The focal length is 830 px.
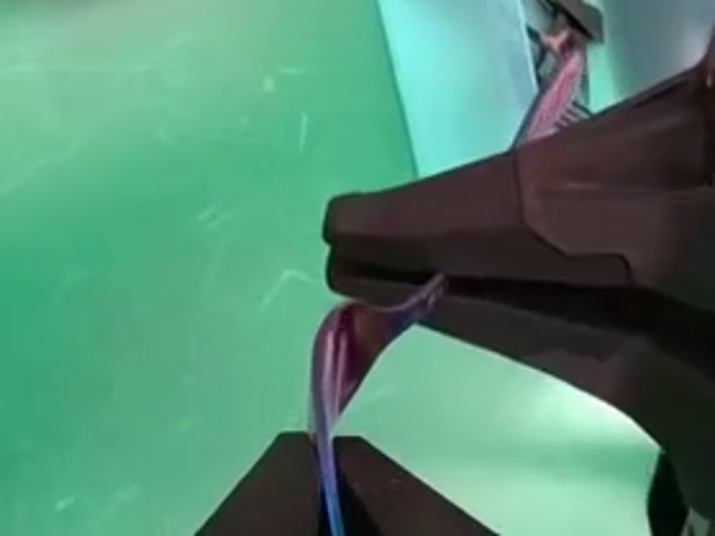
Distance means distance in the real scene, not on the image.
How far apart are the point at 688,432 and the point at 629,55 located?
0.455 metres

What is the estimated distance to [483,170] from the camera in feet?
0.502

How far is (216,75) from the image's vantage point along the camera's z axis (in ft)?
0.984

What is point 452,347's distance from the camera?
0.407 m

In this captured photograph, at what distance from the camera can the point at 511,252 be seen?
0.148 metres

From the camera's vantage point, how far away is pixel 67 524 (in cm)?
23.7

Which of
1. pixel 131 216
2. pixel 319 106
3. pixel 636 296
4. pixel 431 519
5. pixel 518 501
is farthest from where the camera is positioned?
pixel 518 501

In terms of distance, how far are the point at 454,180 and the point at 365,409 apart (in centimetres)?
21.4

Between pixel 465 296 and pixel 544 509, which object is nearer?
pixel 465 296

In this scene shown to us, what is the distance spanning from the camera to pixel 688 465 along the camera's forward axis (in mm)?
162

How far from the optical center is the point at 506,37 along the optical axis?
0.349 m

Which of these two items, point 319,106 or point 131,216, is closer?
point 131,216

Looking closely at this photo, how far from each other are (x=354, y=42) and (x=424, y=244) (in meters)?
0.234

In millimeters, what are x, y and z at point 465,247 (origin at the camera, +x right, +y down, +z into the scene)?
(18, -3, 149)

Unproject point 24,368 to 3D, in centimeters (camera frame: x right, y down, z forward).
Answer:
(-9.7, 2.9, 23.1)

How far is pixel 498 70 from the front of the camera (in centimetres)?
35.6

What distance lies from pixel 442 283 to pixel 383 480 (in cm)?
6.9

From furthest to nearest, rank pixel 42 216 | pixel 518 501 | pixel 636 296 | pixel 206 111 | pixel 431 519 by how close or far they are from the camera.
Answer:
pixel 518 501 → pixel 206 111 → pixel 42 216 → pixel 636 296 → pixel 431 519

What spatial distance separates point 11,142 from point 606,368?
0.568ft

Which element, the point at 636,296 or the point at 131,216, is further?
the point at 131,216

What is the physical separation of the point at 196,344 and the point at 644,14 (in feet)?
1.332

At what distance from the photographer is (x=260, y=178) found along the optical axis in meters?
0.314

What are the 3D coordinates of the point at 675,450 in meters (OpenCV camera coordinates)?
(0.059, 0.034, 0.162)
